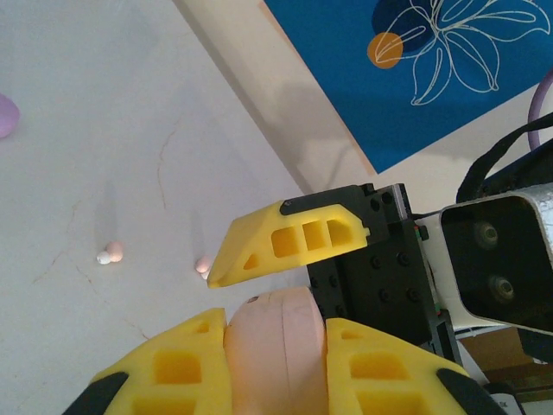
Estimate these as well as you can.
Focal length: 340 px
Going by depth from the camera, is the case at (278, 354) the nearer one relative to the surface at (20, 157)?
Yes.
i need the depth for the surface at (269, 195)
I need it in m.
0.597 metres.
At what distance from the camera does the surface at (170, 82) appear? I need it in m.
0.537 metres.
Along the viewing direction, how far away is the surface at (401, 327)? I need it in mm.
153 millimetres.
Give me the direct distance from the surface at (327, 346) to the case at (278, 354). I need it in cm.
1.1 centimetres.
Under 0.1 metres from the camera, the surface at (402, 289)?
No.
